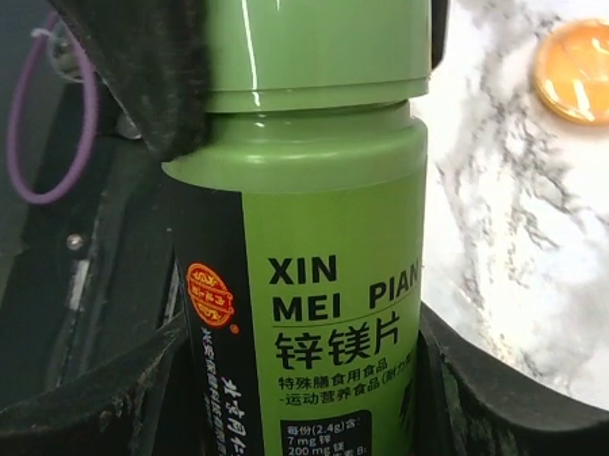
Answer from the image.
Q: Are the camera and the spot at (560, 410) separated by more than 4 centimetres? Format: JSON
A: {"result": true}
Q: Could you estimate how far the spot at (274, 213) is from the camera? Use cm. Format: JSON
A: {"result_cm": 8.0}
Q: please estimate depth for the spot at (45, 99)
Use cm. Format: JSON
A: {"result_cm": 44.6}
Q: Q: distance between the spot at (274, 213) and the spot at (352, 395)? Use cm. Format: JSON
A: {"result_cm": 3.7}
Q: Which is the far one, the spot at (65, 361) or the spot at (69, 76)? Format: JSON
A: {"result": "spot at (69, 76)"}
Q: Find the distance between the spot at (352, 395) and the camera. Use cm. Format: JSON
A: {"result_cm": 9.3}
